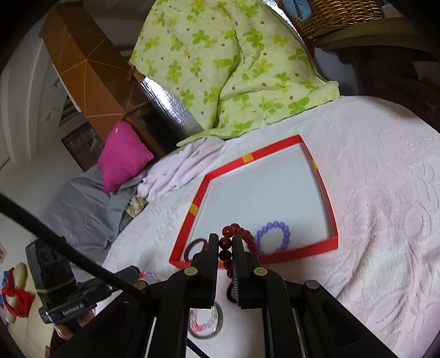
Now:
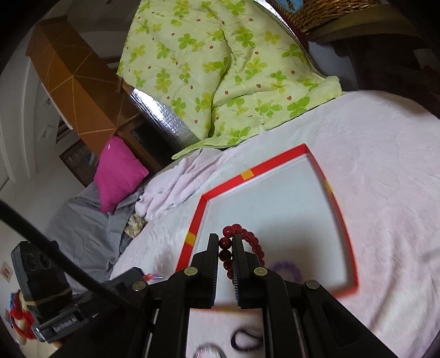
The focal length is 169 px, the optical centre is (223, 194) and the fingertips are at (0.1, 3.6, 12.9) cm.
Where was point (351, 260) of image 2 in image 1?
[332, 222]
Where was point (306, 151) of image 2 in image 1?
[300, 141]
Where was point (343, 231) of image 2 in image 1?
[326, 201]
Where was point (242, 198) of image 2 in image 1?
[242, 177]
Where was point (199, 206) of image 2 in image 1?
[202, 184]
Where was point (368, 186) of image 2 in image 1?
[350, 169]
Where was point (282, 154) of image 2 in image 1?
[279, 141]
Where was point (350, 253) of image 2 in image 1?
[332, 217]
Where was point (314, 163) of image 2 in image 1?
[305, 150]
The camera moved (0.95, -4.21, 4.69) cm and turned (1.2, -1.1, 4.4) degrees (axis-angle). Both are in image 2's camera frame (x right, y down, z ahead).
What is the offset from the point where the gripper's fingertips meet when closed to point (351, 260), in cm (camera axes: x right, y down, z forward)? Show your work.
Same point in image 1: (332, 222)
Lens distortion: too large to triangulate
Estimated depth: about 12.7 cm
Right of the camera: about 13.3 cm
Down from the camera: about 6.9 cm
From the fingertips = (right, down, depth) - fingertips = (13.3, 6.9, 12.7) - (0.1, 3.6, 12.9) = (13.2, 3.3, -0.2) cm
Between the fingers? no
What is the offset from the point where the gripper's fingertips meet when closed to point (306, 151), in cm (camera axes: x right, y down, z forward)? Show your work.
Same point in image 1: (300, 141)
Lens distortion: too large to triangulate
Estimated depth: about 28.5 cm
Right of the camera: about 15.8 cm
Down from the camera: about -8.1 cm
From the fingertips = (right, down, depth) - fingertips = (15.8, -8.1, 28.5) - (0.1, 3.6, 12.9) = (15.7, -11.7, 15.6) cm
Between the fingers? no
